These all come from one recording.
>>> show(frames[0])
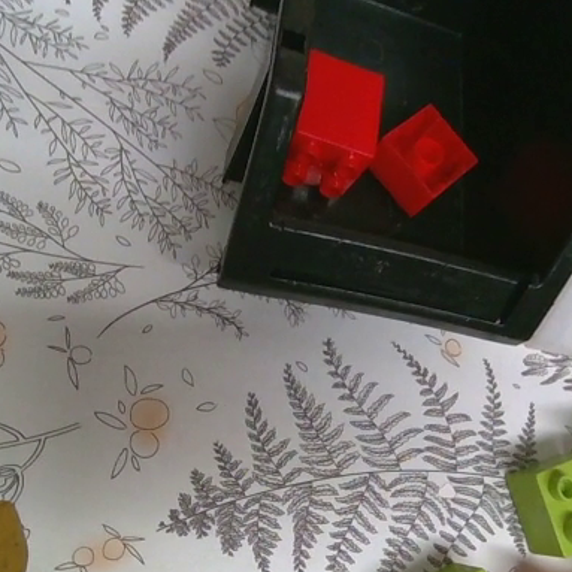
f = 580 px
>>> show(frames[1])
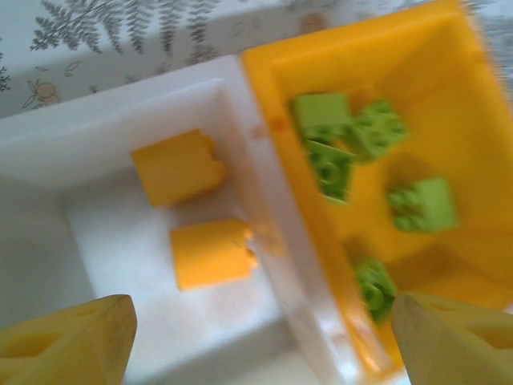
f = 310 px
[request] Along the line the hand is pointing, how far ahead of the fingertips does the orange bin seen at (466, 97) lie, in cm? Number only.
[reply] 9.8
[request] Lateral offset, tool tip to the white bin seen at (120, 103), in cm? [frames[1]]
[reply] left: 5.6
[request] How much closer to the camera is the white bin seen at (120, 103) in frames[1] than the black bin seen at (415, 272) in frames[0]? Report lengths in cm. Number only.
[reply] 7.8
